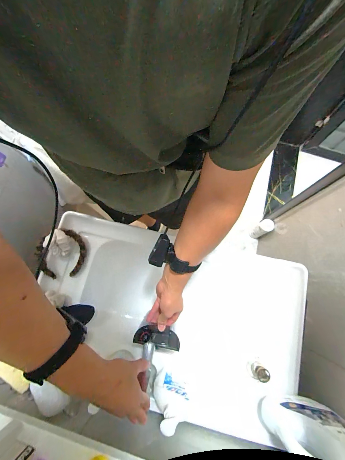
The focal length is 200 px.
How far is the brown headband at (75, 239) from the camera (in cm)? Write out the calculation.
Edges: (35, 254), (86, 254)
Real size ≈ 16.7 cm
Size in the image = 86 − 35 = 51 px
Depth = focal length × real size / size in the image = 200 × 16.7 / 51 = 65.5 cm
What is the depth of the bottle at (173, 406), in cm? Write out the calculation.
Edges: (161, 369), (174, 434)
Real size ≈ 16.5 cm
Size in the image = √((174 − 161)² + (434 − 369)²) = 66 px
Depth = focal length × real size / size in the image = 200 × 16.5 / 66 = 50.0 cm
